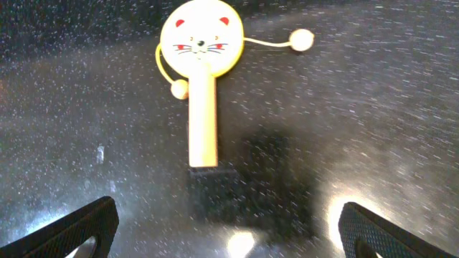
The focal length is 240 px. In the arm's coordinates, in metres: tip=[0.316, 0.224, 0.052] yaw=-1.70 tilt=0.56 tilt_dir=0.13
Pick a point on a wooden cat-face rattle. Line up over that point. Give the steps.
Wooden cat-face rattle: pixel (201, 41)
Spot straight below the gripper: (239, 186)
Offset right in the picture: about -0.021 m
Offset up in the picture: about 0.081 m
Picture right, in the arm's axes = (cos(yaw), sin(yaw)) = (cos(-1.70), sin(-1.70)) = (-0.129, -0.992)
Picture up, in the arm's axes = (-sin(yaw), cos(yaw)) = (0.992, -0.129)
Move = offset right * picture right + offset up * picture up = -0.021 * (-0.129, -0.992) + 0.081 * (0.992, -0.129) = (0.083, 0.010) m
Target = tip + move = (0.316, 0.224) + (0.083, 0.010) = (0.399, 0.234) m
Distance to move = sqrt(0.083^2 + 0.010^2) = 0.084 m
Lined up already (within 0.02 m)? 0.084 >= 0.02, so no
